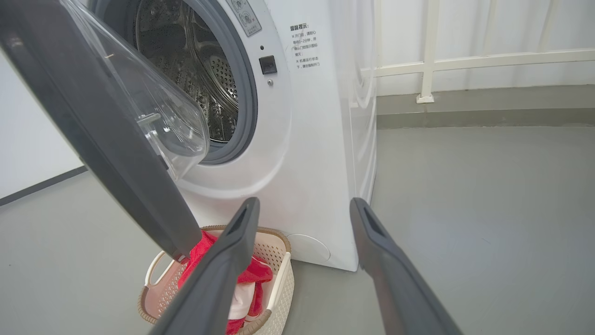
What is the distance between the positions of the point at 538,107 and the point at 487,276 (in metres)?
0.67

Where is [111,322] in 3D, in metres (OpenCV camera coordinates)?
(-0.427, 0.363, 0.498)

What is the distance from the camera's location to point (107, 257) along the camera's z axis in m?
0.67

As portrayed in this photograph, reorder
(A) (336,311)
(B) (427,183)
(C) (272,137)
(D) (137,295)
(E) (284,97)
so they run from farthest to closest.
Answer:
(B) (427,183) → (D) (137,295) → (A) (336,311) → (C) (272,137) → (E) (284,97)

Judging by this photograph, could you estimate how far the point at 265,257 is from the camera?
1.673 ft

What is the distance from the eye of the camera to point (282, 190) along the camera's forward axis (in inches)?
15.61

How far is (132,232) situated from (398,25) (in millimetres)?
1157

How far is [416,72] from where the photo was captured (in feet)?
2.79

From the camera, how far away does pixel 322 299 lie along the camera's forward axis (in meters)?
0.46

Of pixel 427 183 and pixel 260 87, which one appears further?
pixel 427 183

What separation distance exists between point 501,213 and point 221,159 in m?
0.65

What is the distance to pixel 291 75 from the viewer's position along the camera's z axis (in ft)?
0.90

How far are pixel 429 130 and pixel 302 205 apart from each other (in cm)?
69.4

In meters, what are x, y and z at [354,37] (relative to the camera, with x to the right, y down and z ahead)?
(0.083, -0.183, 0.327)

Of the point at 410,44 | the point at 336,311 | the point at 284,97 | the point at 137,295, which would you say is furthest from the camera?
the point at 410,44

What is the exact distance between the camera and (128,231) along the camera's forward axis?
751mm

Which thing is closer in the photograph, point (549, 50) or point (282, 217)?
point (282, 217)

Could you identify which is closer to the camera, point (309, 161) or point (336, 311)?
point (309, 161)

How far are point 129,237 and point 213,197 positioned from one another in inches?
18.47

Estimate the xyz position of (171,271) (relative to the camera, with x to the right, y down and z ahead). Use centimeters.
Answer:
(-26.3, 22.5, 46.9)

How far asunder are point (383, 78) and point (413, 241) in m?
0.67

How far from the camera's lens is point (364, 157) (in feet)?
1.55

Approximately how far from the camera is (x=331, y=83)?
261mm
